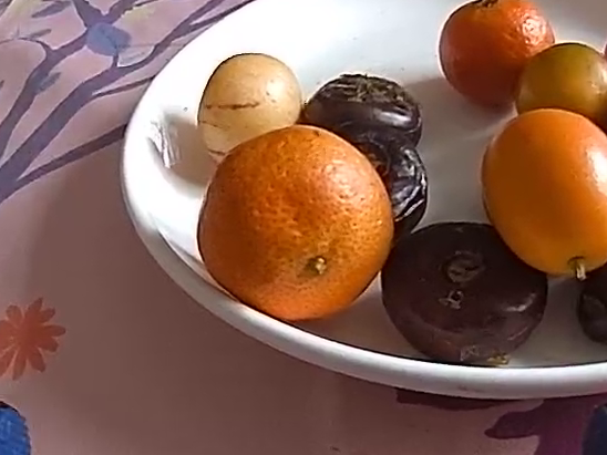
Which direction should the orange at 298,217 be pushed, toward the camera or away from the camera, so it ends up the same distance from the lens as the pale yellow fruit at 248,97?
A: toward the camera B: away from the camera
B
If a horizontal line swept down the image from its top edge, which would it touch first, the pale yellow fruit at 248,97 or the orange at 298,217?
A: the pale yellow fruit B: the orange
A
